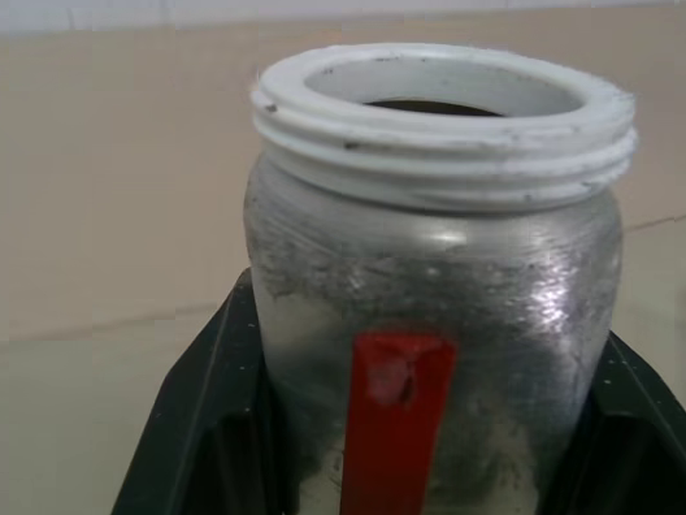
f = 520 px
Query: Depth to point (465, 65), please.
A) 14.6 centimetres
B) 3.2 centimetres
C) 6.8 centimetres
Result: C)
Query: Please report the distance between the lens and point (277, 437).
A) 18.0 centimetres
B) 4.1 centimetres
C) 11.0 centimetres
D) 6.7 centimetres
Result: D)
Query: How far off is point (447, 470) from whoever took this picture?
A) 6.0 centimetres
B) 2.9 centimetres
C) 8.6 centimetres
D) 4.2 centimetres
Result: A)
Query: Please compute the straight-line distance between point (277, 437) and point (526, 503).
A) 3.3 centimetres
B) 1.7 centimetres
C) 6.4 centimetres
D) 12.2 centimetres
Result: A)
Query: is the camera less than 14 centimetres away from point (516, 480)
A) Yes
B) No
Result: A)
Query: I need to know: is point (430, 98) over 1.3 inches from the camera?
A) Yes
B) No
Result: A)
